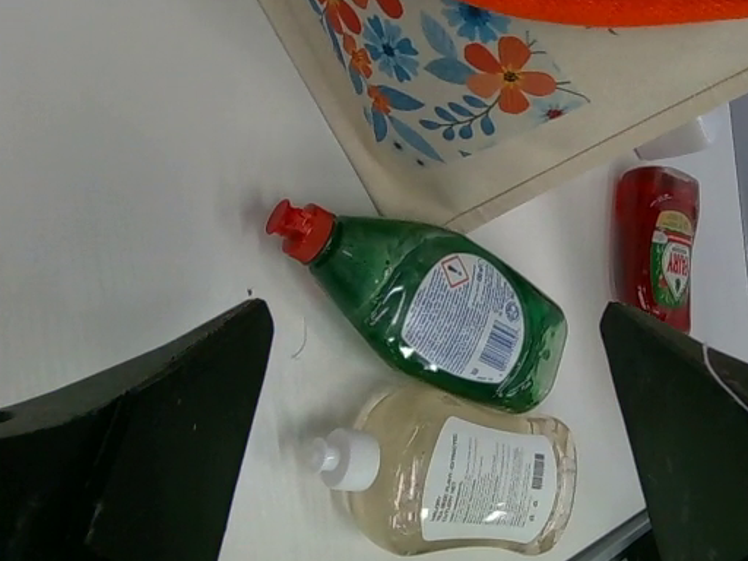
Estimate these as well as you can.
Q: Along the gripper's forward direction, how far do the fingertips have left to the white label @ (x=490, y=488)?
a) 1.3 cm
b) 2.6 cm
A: b
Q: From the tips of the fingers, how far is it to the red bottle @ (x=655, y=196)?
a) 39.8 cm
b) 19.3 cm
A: a
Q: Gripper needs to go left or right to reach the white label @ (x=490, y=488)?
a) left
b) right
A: b
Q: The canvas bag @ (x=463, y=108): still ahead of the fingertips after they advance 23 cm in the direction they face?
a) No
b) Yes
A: a
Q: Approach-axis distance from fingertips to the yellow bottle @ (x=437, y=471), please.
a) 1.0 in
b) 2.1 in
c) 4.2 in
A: a
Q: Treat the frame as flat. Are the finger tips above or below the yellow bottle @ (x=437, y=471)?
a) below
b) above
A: b
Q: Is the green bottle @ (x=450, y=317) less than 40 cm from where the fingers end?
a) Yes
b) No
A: a
